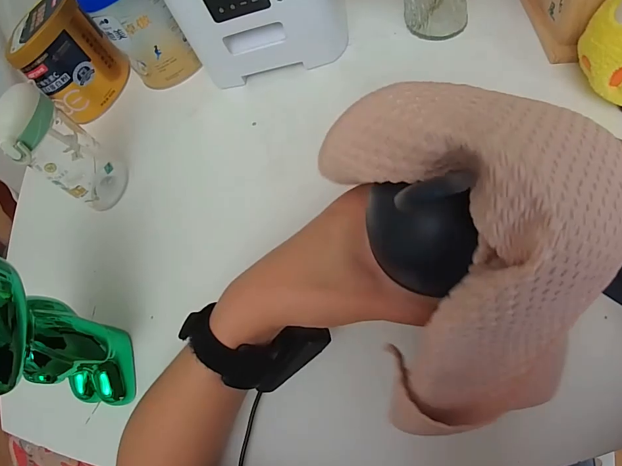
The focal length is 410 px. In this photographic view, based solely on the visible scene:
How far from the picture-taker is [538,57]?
1.184 ft

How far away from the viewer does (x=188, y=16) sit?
358mm

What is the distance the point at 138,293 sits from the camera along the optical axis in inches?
15.90

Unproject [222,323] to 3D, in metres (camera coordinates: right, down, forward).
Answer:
(-0.054, 0.055, 0.237)

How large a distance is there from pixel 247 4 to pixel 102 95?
11.55 inches

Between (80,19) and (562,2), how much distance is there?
1.908 feet

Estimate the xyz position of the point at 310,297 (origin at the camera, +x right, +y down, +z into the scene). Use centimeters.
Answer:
(-0.1, 3.5, 22.1)

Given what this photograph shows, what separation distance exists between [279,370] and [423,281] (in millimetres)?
156

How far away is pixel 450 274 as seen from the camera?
0.18 m

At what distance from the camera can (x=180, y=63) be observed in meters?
0.47

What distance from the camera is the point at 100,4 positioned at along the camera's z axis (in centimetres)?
35.9

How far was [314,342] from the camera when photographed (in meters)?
0.29

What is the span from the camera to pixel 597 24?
26.2cm

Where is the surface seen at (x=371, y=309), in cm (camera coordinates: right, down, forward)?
(3.1, 4.1, 21.3)

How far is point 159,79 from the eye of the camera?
0.48 m
